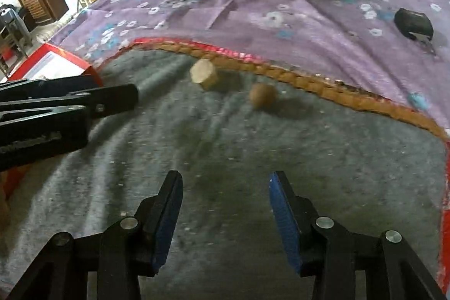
1. Please state how far the brown fruit seen at 261,96 has to travel left/right, up/down and forward/back, in directions relative to the camera, to get to the beige fruit seen at 204,74.
left: 4.5 cm, up: 2.2 cm, forward: 2.8 cm
2. Can you confirm whether the brown fruit seen at 261,96 is narrower than 0.95 cm?
no
